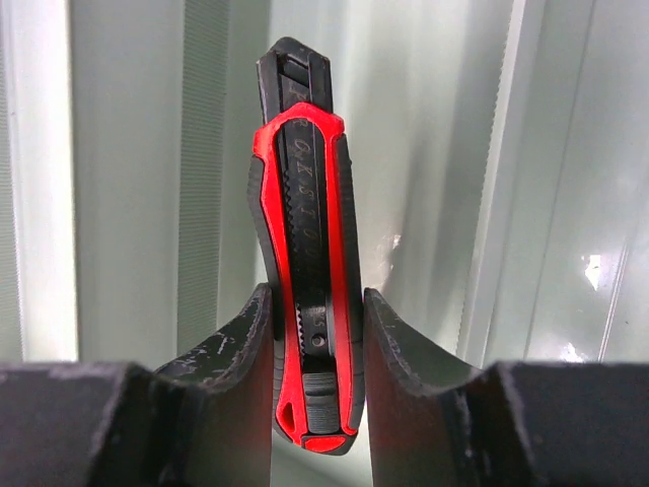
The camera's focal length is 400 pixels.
Judge whether the surface at 585,299 lies more than 14 centimetres away from the camera.
a. Yes
b. No
-> a. Yes
How much farther into the scene does the surface at 212,201 lie than the surface at 256,214?
a. 4.5 centimetres
b. 8.0 centimetres
-> b. 8.0 centimetres
How far into the scene is the surface at 35,229, counting from the camera?
a. 23.3 centimetres
b. 15.5 centimetres
c. 35.2 centimetres
-> a. 23.3 centimetres
So how far away from us is the surface at 197,107 in this picture?
a. 3.8 centimetres
b. 8.2 centimetres
c. 39.3 centimetres
d. 18.0 centimetres
-> d. 18.0 centimetres
Which of the surface at 92,109 and the surface at 568,138 is at the front, depth-wise?
a. the surface at 92,109
b. the surface at 568,138
-> a. the surface at 92,109
